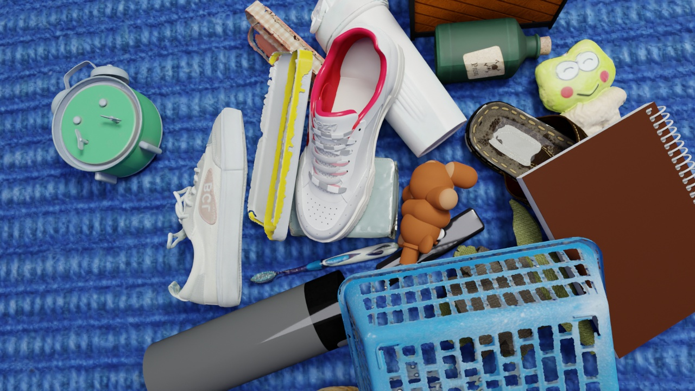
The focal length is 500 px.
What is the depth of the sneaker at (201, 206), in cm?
60.0
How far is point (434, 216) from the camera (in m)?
0.537
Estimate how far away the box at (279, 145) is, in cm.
57.2
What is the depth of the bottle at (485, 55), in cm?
59.0
